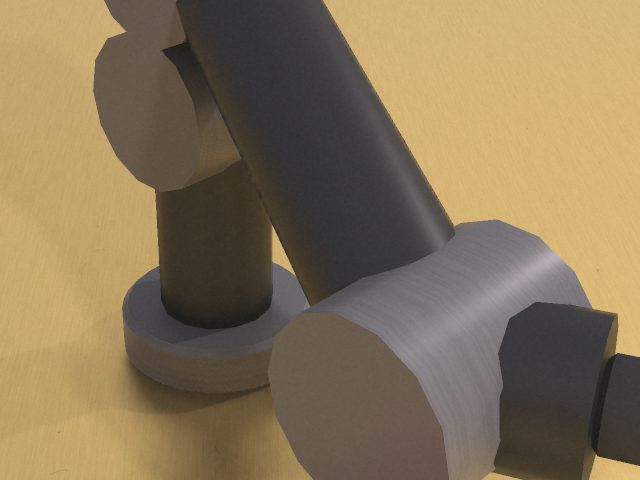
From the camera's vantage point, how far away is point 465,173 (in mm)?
1061

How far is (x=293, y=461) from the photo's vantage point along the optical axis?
0.727 meters

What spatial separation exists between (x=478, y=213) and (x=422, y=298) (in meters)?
0.531

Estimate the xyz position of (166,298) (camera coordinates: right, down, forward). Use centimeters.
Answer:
(-10.0, 3.8, 79.3)

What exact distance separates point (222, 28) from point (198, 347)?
23.6cm

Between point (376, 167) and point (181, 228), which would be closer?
point (376, 167)

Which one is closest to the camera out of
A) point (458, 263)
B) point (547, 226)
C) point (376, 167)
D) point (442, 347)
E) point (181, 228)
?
point (442, 347)

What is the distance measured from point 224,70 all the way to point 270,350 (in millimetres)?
233

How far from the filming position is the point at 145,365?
0.788 metres

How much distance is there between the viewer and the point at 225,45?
23.78 inches

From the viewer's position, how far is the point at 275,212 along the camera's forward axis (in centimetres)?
56.0

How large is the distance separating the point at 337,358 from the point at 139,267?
462mm

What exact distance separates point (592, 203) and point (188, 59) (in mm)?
460

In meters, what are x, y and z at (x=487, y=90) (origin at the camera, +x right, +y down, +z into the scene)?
(0.169, -0.151, 1.221)

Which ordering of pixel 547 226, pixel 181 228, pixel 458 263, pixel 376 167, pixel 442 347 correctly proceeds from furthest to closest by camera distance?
pixel 547 226
pixel 181 228
pixel 376 167
pixel 458 263
pixel 442 347

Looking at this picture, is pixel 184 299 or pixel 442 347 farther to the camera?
pixel 184 299

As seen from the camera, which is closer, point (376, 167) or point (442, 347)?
point (442, 347)

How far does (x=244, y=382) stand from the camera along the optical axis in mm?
777

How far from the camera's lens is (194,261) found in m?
0.761

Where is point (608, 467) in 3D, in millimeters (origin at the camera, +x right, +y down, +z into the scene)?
(173, 136, 728)

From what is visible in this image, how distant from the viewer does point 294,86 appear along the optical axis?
1.874 feet

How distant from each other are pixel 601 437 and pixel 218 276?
341 millimetres

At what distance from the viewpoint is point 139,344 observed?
0.784 m
